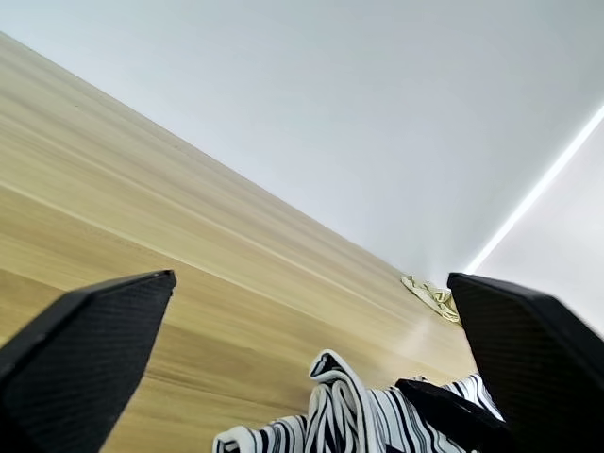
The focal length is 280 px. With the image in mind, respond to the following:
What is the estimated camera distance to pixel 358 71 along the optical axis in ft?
1.847

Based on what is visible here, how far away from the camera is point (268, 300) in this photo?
28.1 centimetres

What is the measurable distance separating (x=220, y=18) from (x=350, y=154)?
34.0 cm

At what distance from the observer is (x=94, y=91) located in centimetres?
46.6

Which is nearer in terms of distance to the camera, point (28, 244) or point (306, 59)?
point (28, 244)

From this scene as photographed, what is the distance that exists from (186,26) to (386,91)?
38.6cm

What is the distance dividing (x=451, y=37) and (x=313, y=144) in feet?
1.157

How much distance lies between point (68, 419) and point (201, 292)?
0.186 m

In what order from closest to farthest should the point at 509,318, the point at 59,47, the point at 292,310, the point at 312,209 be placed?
the point at 509,318 → the point at 292,310 → the point at 59,47 → the point at 312,209

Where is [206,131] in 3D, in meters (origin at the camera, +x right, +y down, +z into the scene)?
(-0.187, -0.213, 0.534)

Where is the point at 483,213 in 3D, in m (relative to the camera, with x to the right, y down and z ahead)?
(0.520, -0.094, 0.839)

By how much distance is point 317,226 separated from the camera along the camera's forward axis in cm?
67.8

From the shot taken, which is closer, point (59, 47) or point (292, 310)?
point (292, 310)

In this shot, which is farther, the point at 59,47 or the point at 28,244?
the point at 59,47

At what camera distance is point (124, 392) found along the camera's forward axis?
7.0cm

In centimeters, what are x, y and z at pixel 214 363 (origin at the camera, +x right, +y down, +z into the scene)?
(-5.8, 7.4, 18.0)

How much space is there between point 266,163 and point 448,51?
0.446 meters

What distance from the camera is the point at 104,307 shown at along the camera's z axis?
0.061 metres

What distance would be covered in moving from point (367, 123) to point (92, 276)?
0.587 meters

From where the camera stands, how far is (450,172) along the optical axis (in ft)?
2.421

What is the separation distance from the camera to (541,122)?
74.3cm

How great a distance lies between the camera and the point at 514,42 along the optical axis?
2.037 ft

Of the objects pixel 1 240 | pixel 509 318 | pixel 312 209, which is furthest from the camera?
pixel 312 209
